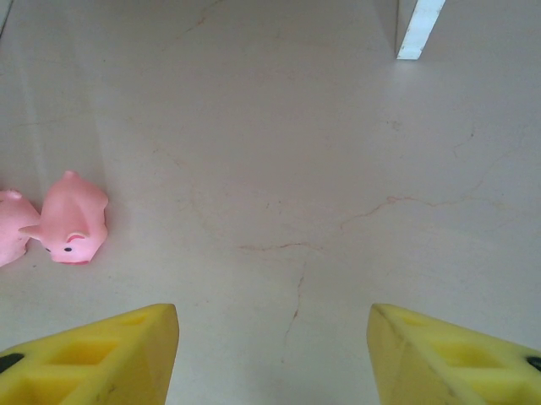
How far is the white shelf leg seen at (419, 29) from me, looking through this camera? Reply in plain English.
From the lens, the white shelf leg seen at (419, 29) is about 16.3 centimetres away.

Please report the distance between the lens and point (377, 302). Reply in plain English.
Point (377, 302) has a depth from the camera of 16.2 centimetres.

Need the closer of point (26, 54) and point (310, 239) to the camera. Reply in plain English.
Between point (26, 54) and point (310, 239), the one that comes first in depth is point (310, 239).

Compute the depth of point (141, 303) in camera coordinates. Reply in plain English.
The image puts point (141, 303) at a depth of 17.8 centimetres.

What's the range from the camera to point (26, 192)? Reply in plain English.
The camera sees point (26, 192) at a depth of 20.3 centimetres.

